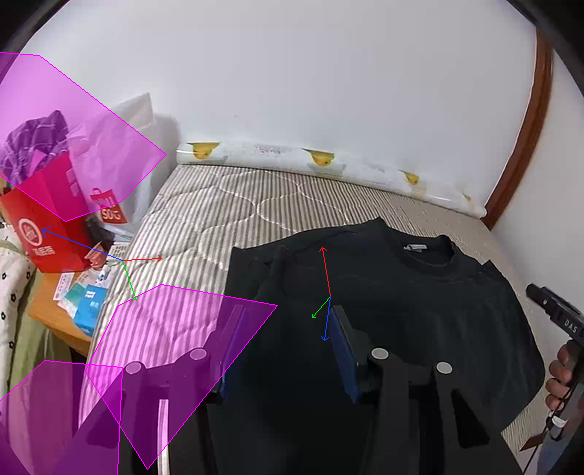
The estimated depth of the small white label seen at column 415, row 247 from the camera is 13 in.
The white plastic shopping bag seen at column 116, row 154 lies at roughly 12 in from the camera.
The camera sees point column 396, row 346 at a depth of 8 in.
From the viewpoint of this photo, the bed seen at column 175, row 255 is 10 in away.
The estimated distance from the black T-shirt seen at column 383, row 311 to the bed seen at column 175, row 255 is 10 in.
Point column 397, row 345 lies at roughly 8 in from the camera.
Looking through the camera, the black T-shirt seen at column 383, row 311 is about 9 in away.
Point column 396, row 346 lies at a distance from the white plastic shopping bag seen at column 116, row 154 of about 21 in.
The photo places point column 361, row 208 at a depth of 16 in.
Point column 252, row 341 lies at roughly 7 in from the camera.
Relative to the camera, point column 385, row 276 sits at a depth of 11 in.
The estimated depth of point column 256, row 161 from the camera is 16 in.
